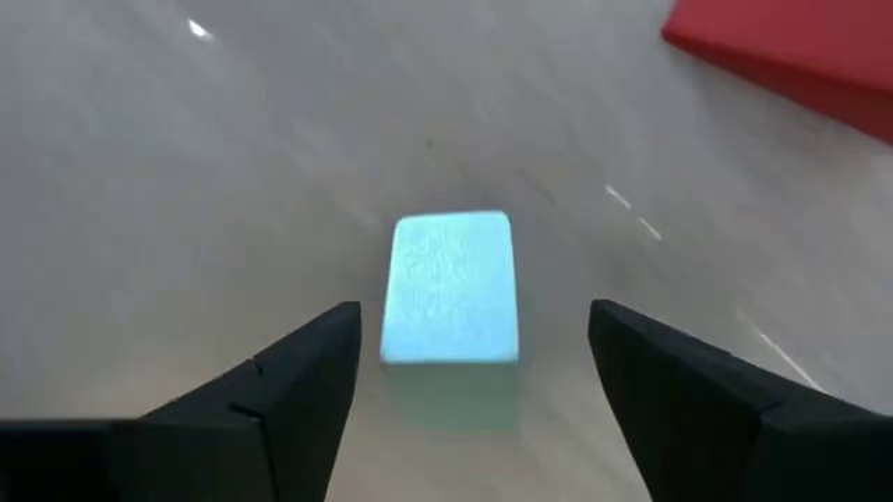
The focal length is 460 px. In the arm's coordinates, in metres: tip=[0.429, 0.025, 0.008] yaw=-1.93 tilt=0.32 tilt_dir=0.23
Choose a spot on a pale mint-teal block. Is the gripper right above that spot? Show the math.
Pale mint-teal block: pixel (452, 285)
Spot straight below the gripper: (488, 323)
Offset right in the image ≈ -0.009 m
Offset up in the image ≈ 0.009 m
Image right, in the arm's axes = (cos(yaw), sin(yaw)) = (cos(-1.93), sin(-1.93)) = (-0.352, -0.936)
Image up, in the arm's axes = (-sin(yaw), cos(yaw)) = (0.936, -0.352)
Move = offset right · image right + offset up · image up = -0.009 · (-0.352, -0.936) + 0.009 · (0.936, -0.352) = (0.012, 0.005) m
Target = tip + move = (0.429, 0.025) + (0.012, 0.005) = (0.441, 0.030) m
Distance to move = √(0.012² + 0.005²) = 0.013 m
Lined up (within 0.02 m)? 0.013 < 0.02, so yes
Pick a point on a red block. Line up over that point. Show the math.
Red block: pixel (796, 56)
Spot straight below the gripper: (488, 323)
Offset right in the image ≈ 0.065 m
Offset up in the image ≈ 0.060 m
Image right, in the arm's axes = (cos(yaw), sin(yaw)) = (cos(-1.93), sin(-1.93)) = (-0.352, -0.936)
Image up, in the arm's axes = (-sin(yaw), cos(yaw)) = (0.936, -0.352)
Move = offset right · image right + offset up · image up = 0.065 · (-0.352, -0.936) + 0.060 · (0.936, -0.352) = (0.033, -0.082) m
Target = tip + move = (0.429, 0.025) + (0.033, -0.082) = (0.462, -0.057) m
Distance to move = √(0.033² + (-0.082)²) = 0.088 m
Already lined up (within 0.02 m)? 0.088 ≥ 0.02, so no
